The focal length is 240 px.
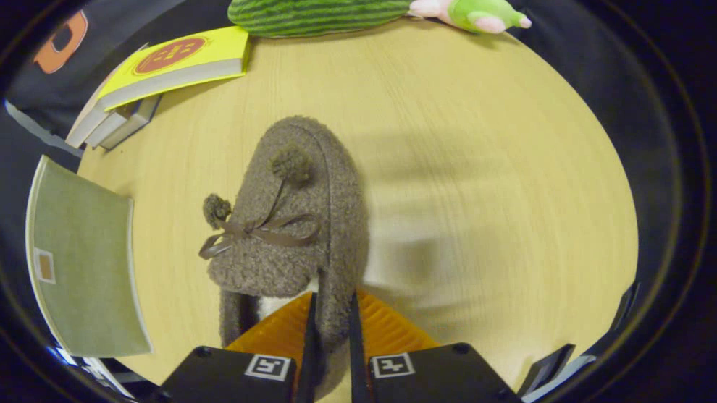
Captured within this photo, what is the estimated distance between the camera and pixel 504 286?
15.5 centimetres

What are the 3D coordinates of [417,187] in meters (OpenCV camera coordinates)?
(0.049, -0.013, 0.193)

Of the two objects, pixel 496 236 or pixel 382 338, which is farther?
pixel 496 236

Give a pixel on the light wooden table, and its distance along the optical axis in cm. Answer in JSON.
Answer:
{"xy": [476, 153], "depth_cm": 20.0}

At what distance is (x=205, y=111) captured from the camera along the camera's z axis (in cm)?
26.6

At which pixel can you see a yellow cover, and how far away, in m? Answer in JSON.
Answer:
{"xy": [164, 74], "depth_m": 0.206}

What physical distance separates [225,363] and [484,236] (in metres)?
0.192

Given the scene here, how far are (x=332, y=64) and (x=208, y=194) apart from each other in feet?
0.804

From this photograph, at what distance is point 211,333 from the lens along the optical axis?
0.532 ft

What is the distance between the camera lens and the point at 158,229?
0.683 ft

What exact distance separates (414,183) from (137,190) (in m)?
0.367

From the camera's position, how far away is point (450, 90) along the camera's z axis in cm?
23.0

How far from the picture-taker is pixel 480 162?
7.71 inches

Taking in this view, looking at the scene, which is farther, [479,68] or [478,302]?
[479,68]

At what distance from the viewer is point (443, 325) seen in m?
0.151

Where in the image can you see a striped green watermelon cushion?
[320, 3]

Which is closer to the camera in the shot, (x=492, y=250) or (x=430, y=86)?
(x=492, y=250)

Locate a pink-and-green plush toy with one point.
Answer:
[476,9]

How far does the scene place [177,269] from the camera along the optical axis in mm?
189

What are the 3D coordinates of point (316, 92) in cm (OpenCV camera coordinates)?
(-4.5, -14.7, 24.8)

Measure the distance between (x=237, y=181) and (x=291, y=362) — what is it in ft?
0.667

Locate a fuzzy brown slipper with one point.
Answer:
(295, 226)
